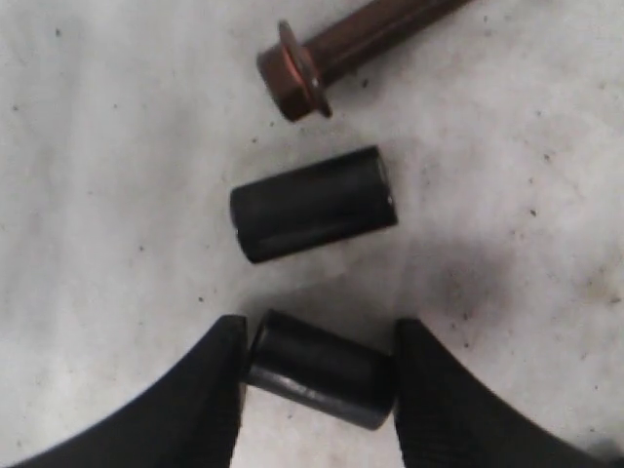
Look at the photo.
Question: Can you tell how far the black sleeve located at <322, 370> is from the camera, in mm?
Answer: 106 millimetres

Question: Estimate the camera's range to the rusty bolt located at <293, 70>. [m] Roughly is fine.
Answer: 0.09 metres

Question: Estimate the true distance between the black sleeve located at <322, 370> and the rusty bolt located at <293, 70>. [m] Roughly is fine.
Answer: 0.06 metres

